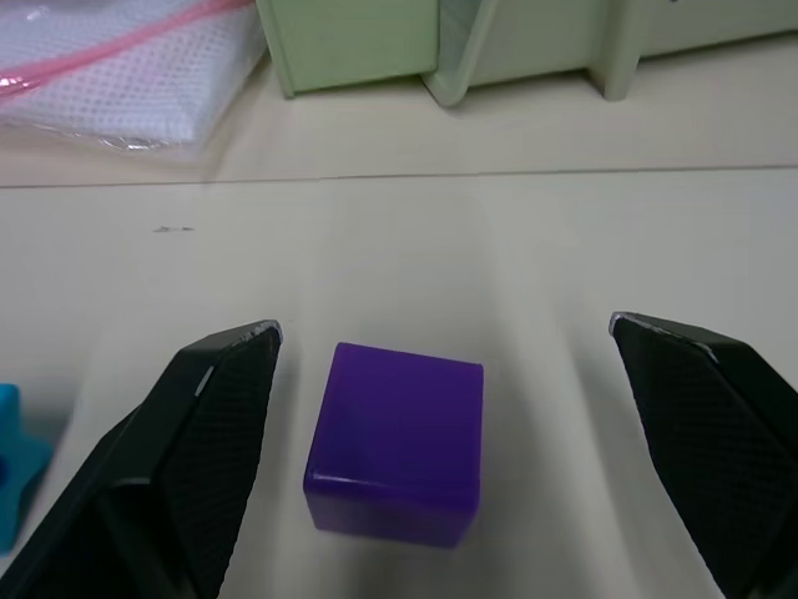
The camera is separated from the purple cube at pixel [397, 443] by 8.7 cm.
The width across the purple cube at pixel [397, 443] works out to 3.0 cm.
